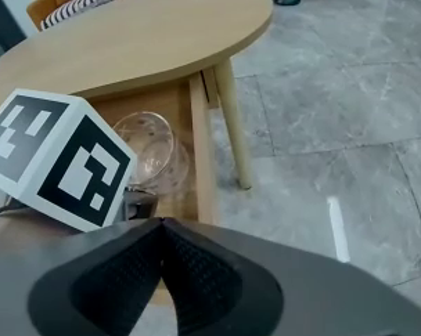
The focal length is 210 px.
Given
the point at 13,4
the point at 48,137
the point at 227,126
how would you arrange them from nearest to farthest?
the point at 48,137
the point at 227,126
the point at 13,4

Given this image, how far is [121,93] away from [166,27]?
0.497 ft

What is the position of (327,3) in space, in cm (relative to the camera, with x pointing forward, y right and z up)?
(112.0, 87.4, 105.8)

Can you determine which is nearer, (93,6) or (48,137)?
(48,137)

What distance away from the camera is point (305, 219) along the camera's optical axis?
570 millimetres

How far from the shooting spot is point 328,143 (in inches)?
26.03

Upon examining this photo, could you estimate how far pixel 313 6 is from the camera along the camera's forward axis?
1119 millimetres

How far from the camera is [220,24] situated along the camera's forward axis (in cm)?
26.4

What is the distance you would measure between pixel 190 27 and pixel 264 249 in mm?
314

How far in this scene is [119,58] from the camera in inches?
10.34

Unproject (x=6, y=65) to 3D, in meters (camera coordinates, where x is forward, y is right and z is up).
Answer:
(0.405, -0.629, 0.292)

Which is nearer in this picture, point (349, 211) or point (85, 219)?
point (85, 219)

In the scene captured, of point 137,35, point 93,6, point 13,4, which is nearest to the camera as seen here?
point 137,35

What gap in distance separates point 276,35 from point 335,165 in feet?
2.590

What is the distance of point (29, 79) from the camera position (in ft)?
0.983

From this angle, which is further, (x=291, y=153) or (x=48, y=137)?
(x=291, y=153)

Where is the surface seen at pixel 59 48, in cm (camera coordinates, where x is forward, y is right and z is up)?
(34.8, -34.0, 26.4)

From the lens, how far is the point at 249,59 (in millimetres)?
920

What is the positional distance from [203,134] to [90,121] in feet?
0.505

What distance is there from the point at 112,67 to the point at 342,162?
0.673 meters

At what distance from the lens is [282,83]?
81.4 cm

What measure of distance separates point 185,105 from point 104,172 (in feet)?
0.761

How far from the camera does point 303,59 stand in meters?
0.867
